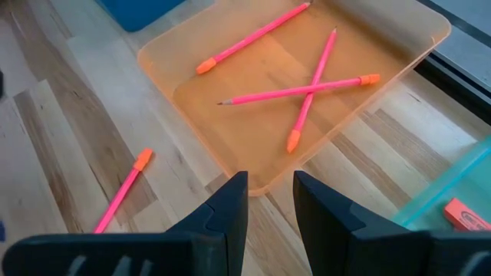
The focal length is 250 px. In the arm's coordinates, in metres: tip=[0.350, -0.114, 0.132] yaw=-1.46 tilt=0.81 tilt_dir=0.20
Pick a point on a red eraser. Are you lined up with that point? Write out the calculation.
Red eraser: at (464, 218)
Where the gripper would land if lowered straight down: (274, 222)
Error right in the image ≈ 0.165 m
Error up in the image ≈ 0.001 m
Image right, in the arm's axes = (cos(yaw), sin(yaw)) = (cos(-1.46), sin(-1.46)) = (0.111, -0.994)
Image up, in the arm's axes = (-sin(yaw), cos(yaw)) = (0.994, 0.111)
Move = error right × image right + error up × image up = 0.165 × (0.111, -0.994) + 0.001 × (0.994, 0.111) = (0.019, -0.164) m
Goal = tip + move = (0.350, -0.114) + (0.019, -0.164) = (0.369, -0.278) m
Length of the move = √(0.019² + (-0.164)²) = 0.165 m
Lined up (within 0.02 m)? 0.165 ≥ 0.02, so no
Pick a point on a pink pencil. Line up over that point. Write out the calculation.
Pink pencil: at (210, 62)
Where the gripper would land if lowered straight down: (274, 222)
Error right in the image ≈ -0.072 m
Error up in the image ≈ 0.186 m
Image right, in the arm's axes = (cos(yaw), sin(yaw)) = (cos(-1.46), sin(-1.46)) = (0.111, -0.994)
Image up, in the arm's axes = (-sin(yaw), cos(yaw)) = (0.994, 0.111)
Move = error right × image right + error up × image up = -0.072 × (0.111, -0.994) + 0.186 × (0.994, 0.111) = (0.177, 0.092) m
Goal = tip + move = (0.350, -0.114) + (0.177, 0.092) = (0.527, -0.022) m
Length of the move = √(0.177² + 0.092²) = 0.199 m
Already lined up (within 0.02 m)? 0.199 ≥ 0.02, so no
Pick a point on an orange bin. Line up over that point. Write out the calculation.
Orange bin: at (391, 30)
Where the gripper would land if lowered straight down: (274, 222)
Error right in the image ≈ 0.145 m
Error up in the image ≈ 0.211 m
Image right, in the arm's axes = (cos(yaw), sin(yaw)) = (cos(-1.46), sin(-1.46)) = (0.111, -0.994)
Image up, in the arm's axes = (-sin(yaw), cos(yaw)) = (0.994, 0.111)
Move = error right × image right + error up × image up = 0.145 × (0.111, -0.994) + 0.211 × (0.994, 0.111) = (0.226, -0.121) m
Goal = tip + move = (0.350, -0.114) + (0.226, -0.121) = (0.576, -0.235) m
Length of the move = √(0.226² + (-0.121)²) = 0.256 m
Already lined up (within 0.02 m)? 0.256 ≥ 0.02, so no
